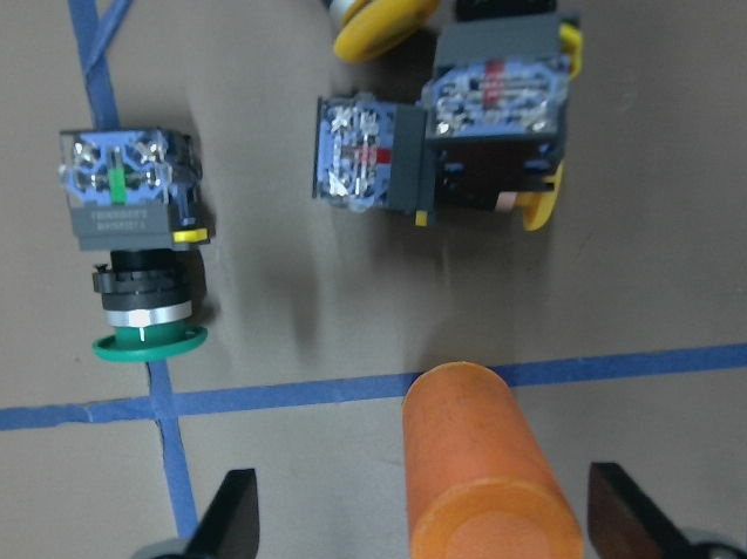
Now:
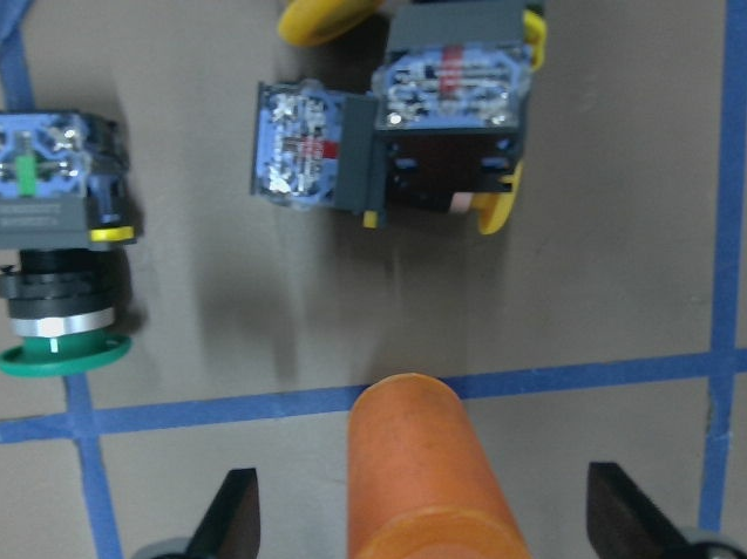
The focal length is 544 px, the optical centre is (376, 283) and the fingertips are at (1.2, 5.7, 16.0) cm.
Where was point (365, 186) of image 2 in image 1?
[416, 188]
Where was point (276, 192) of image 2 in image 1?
[334, 195]
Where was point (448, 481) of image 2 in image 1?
[500, 456]
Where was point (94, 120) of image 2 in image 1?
[173, 134]
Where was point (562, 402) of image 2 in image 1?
[608, 390]
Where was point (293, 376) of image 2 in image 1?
[351, 364]
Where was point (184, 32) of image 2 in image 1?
[249, 54]
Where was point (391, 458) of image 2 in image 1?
[446, 436]
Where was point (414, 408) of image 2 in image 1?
[466, 393]
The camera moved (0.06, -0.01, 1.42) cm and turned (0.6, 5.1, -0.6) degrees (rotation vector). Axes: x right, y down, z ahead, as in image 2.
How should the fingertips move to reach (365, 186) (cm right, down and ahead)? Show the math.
Match in image 1: (416, 188)
Lens distortion: small
Corrected for the turn = (416, 188) rotated by (-0.6, -5.1, 0.6) degrees = (368, 194)
Disparity in y = 194 - 186 = 8 px, too small to triangulate
Depth: about 15.4 cm
Right of the camera = (x - centre x) * depth / focal length = (365 - 376) * 15.4 / 544 = -0.3 cm
Down from the camera = (y - centre y) * depth / focal length = (186 - 283) * 15.4 / 544 = -2.7 cm
Offset = (right, down, depth) - fingertips = (-0.3, -2.7, 15.4) - (1.2, 5.7, 16.0) = (-1.5, -8.4, -0.6) cm
Between the fingers? no
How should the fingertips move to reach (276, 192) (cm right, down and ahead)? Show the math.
Match in image 1: (334, 195)
Lens distortion: small
Corrected for the turn = (334, 195) rotated by (-0.6, -5.1, 0.6) degrees = (286, 199)
Disparity in x = 286 - 276 = 10 px
Pixels from centre = 286 - 376 = -90 px
Depth = (focal length * move right - pixels from centre * move ahead) / disparity = (544 * 0.06 - (-90) * 1.42) / 10 = (32.64 - (-127.8)) / 10 = 160.44 / 10 = 16.0 cm
Right of the camera = (x - centre x) * depth / focal length = (276 - 376) * 16.0 / 544 = -2.9 cm
Down from the camera = (y - centre y) * depth / focal length = (192 - 283) * 16.0 / 544 = -2.7 cm
Offset = (right, down, depth) - fingertips = (-2.9, -2.7, 16.0) - (1.2, 5.7, 16.0) = (-4.1, -8.4, 0.0) cm
Between the fingers? no
